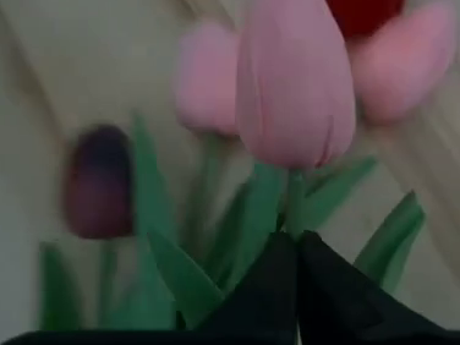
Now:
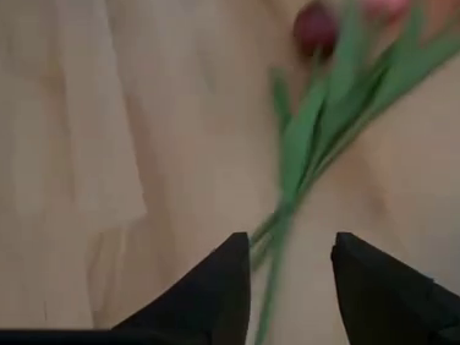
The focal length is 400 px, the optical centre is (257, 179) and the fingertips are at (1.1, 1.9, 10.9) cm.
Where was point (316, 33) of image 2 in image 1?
[100, 213]
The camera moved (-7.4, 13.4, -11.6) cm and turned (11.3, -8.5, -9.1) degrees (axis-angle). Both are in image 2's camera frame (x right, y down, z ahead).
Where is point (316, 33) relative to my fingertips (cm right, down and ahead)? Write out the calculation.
Same point in image 1: (100, 213)
Lens distortion: small
Corrected for the turn = (100, 213) rotated by (-11.3, 8.5, 9.1) degrees = (152, 270)
Disparity in y = 270 − 33 = 237 px
Pixels from centre = 270 − 179 = 91 px
Depth = (focal length × move down − pixels from centre × move ahead) / disparity = (400 × 13.4 − 91 × (-11.6)) / 237 = (5360 − (-1055.6)) / 237 = 6415.6 / 237 = 27.1 cm
Right of the camera = (x − centre x) × depth / focal length = (316 − 257) × 27.1 / 400 = 4.0 cm
Down from the camera = (y − centre y) × depth / focal length = (33 − 179) × 27.1 / 400 = -9.9 cm
Offset = (right, down, depth) − fingertips = (4.0, -9.9, 27.1) − (1.1, 1.9, 10.9) = (2.9, -11.8, 16.2) cm
If I closed now, would that point be between the fingertips? no
